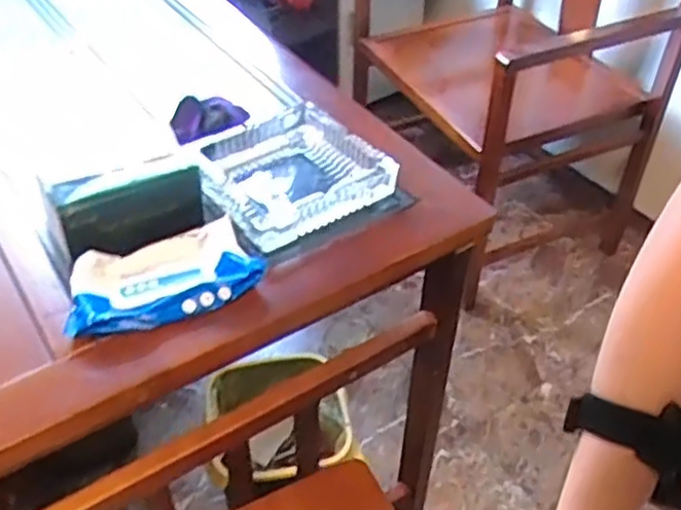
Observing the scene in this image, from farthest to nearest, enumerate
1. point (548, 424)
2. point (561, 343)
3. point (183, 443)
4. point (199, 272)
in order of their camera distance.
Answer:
point (561, 343), point (548, 424), point (183, 443), point (199, 272)

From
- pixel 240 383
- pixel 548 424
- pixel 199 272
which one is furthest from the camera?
pixel 548 424

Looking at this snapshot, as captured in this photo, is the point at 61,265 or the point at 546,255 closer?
the point at 61,265

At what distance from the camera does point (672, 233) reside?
0.370 metres

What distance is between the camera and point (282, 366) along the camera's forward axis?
1209 mm

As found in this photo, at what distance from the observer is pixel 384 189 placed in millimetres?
797

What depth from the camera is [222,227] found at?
732 millimetres

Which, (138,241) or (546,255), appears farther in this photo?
(546,255)

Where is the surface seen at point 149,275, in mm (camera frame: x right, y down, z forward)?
(-183, 19, 693)

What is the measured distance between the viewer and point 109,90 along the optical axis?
0.976 metres

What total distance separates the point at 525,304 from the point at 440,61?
0.580 metres

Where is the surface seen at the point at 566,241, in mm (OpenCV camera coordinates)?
(547, -34, 1752)

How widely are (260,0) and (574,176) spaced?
2.851 ft

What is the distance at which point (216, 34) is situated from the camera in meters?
1.042

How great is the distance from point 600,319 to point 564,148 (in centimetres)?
41.2

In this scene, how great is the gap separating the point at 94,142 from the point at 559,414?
3.385 ft

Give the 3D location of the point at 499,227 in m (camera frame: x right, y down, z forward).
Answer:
(0.395, -0.068, 1.799)

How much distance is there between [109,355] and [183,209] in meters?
0.174

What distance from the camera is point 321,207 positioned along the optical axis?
2.441 ft

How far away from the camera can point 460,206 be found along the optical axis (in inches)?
30.81

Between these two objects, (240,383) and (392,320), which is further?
(392,320)

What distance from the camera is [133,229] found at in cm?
72.3

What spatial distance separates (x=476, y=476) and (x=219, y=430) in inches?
28.32
